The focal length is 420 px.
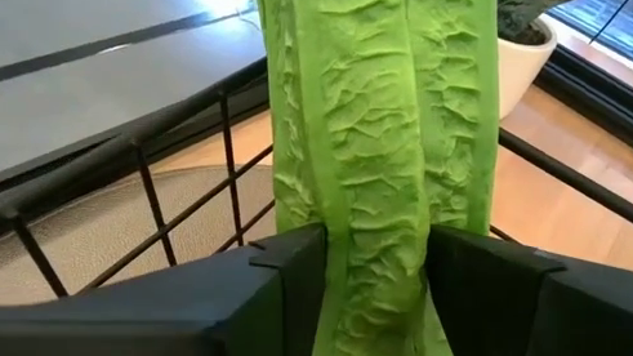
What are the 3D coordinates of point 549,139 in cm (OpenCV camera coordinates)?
(20.0, -3.3, 34.5)

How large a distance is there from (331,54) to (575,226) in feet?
0.879

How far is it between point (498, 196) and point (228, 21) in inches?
82.04

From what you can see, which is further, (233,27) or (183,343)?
(233,27)

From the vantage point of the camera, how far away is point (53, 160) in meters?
0.211

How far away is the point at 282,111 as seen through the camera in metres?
0.103

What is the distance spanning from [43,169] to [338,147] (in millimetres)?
178

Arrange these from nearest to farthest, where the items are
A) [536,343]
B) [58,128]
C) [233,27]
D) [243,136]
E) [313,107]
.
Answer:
1. [536,343]
2. [313,107]
3. [243,136]
4. [58,128]
5. [233,27]

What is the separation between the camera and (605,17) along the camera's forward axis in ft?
8.394

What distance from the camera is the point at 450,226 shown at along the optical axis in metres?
0.100

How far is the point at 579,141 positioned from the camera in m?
0.352

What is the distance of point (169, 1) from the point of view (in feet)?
6.872

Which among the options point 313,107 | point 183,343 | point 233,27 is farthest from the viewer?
point 233,27

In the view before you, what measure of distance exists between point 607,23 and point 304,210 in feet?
10.784

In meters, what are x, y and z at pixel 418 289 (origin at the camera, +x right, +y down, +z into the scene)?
(0.024, 0.026, 0.096)

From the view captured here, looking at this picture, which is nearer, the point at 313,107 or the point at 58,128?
the point at 313,107

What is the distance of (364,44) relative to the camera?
0.089 metres

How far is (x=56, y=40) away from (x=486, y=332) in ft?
6.688

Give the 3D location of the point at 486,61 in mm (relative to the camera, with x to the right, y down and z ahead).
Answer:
(39, -27, 93)

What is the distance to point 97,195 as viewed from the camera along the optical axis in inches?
8.65

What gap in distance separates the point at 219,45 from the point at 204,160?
6.102ft

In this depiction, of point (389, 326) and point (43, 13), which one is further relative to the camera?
point (43, 13)

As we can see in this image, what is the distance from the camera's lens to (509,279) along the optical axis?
6.6cm
